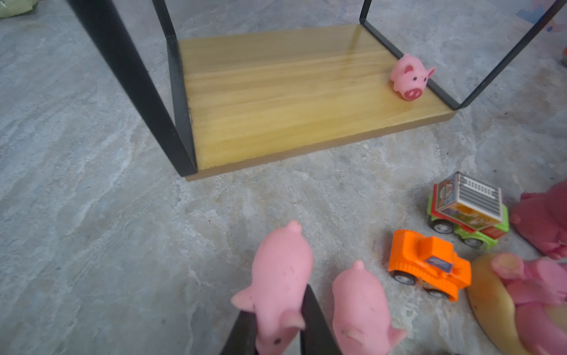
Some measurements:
Seen from the camera, the small pink pig at column 365, row 333 lies at a depth of 10.1 centimetres.
The real width of the orange car is roughly 2.9 centimetres.
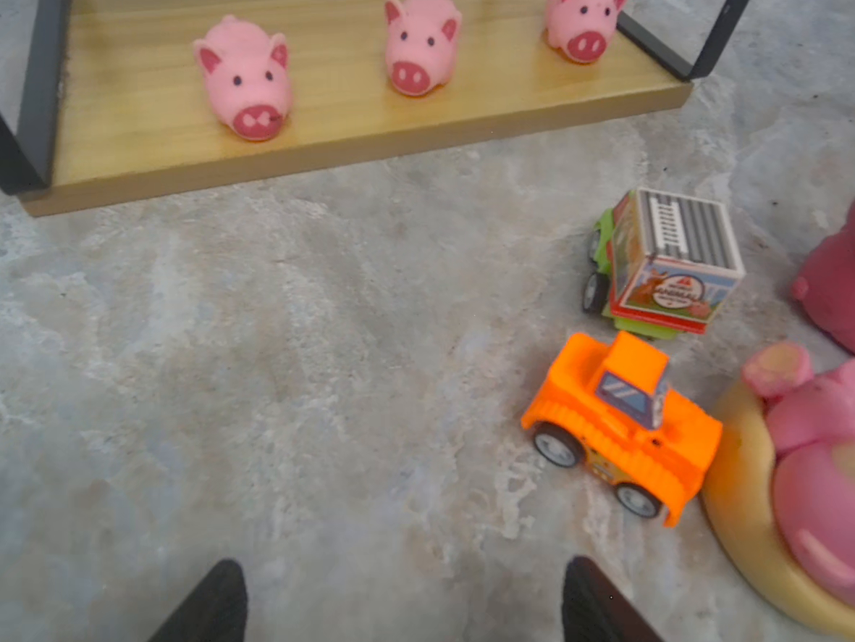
Seen from the camera, the orange car lies at a depth of 11.9 centimetres.
The real width of the small pink pig at column 244, row 59 is roughly 3.1 centimetres.
